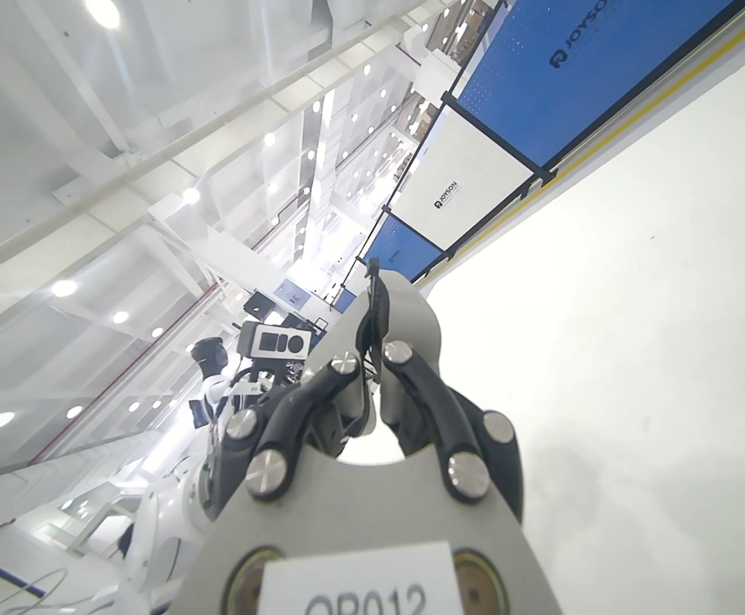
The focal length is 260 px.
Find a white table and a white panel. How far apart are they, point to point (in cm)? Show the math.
White table: pixel (610, 349), depth: about 21.6 cm
White panel: pixel (465, 187), depth: about 260.6 cm
Offset across the image: about 131.2 cm
Depth offset = 260.6 - 21.6 = 239.0 cm
Straight-line distance = sqrt(offset across the image^2 + depth offset^2) = sqrt(131.2^2 + 239.0^2) = 272.6 cm
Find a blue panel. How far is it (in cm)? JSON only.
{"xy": [583, 76], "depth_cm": 168.9}
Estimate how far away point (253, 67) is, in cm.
610.6
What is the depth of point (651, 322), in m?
0.201
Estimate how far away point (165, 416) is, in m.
7.191
